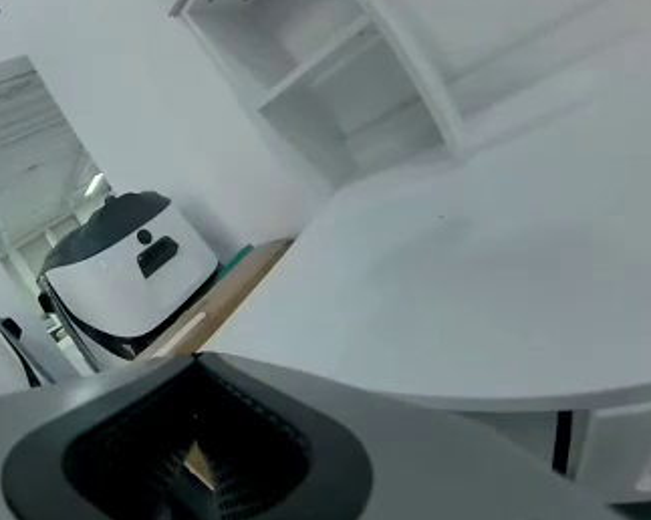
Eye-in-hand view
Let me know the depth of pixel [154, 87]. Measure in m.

~0.842 m

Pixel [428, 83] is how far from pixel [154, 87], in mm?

~926 mm

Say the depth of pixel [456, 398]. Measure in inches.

~7.5 in

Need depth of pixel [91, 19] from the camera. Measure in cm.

~70.9 cm

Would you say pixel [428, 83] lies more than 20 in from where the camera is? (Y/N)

N

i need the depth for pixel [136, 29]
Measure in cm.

~70.1 cm

